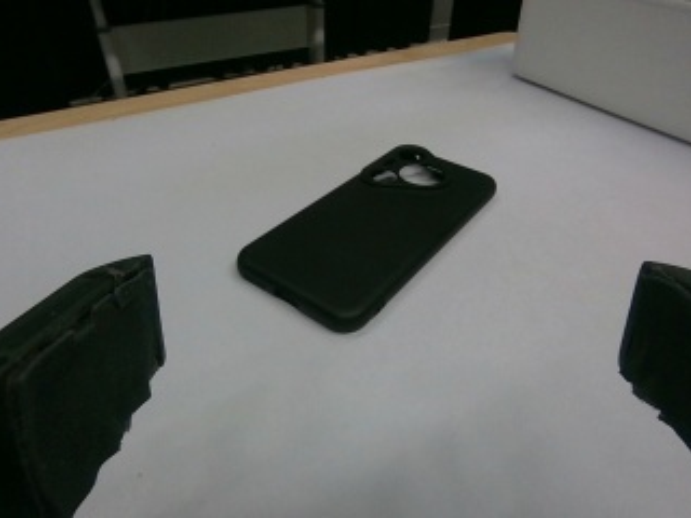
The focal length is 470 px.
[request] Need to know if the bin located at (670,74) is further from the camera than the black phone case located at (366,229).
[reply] yep
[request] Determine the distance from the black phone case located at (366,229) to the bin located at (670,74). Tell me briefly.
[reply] Roughly 29.1 cm.
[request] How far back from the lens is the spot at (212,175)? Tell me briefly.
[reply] 31.7 cm from the camera.
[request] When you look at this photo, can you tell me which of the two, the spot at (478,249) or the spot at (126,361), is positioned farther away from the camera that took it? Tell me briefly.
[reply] The spot at (478,249), it's more distant.
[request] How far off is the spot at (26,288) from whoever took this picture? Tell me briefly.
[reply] Maybe 22.9 cm.
